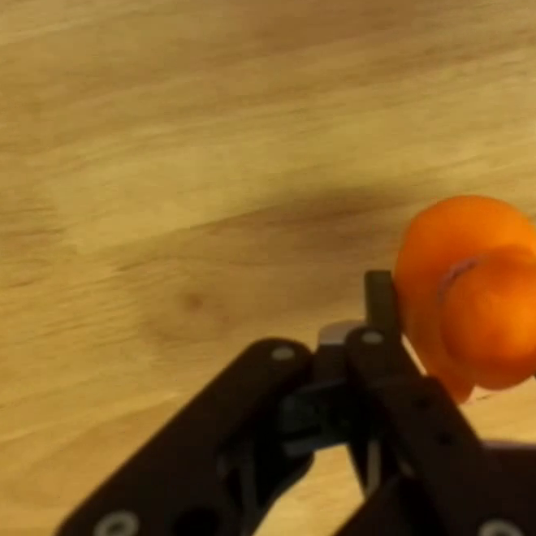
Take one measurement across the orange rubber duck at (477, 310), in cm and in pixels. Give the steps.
Actual span ~ 4.9 cm
Edges: (456, 197), (493, 389)
Apparent span = sqrt((493 - 456)**2 + (389 - 197)**2) = 196 px
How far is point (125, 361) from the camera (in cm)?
25.4
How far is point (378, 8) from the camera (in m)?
0.202
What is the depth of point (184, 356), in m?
0.256
